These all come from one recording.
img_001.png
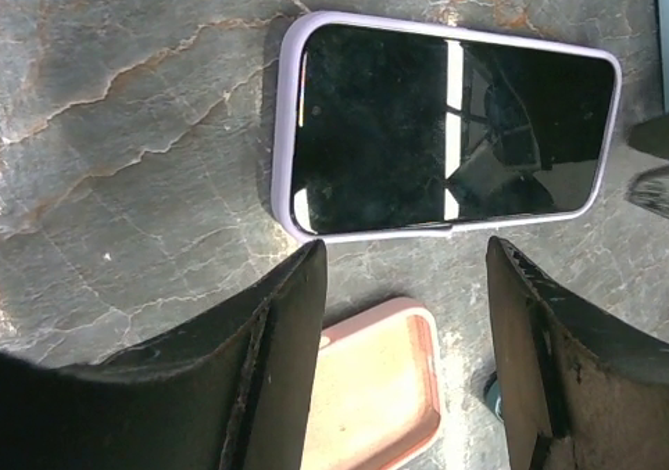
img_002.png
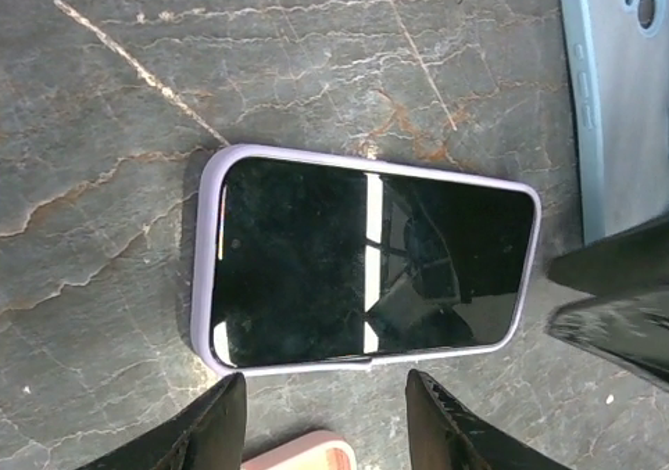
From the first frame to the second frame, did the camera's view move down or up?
up
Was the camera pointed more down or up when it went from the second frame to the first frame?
down
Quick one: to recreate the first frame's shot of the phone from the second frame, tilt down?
yes
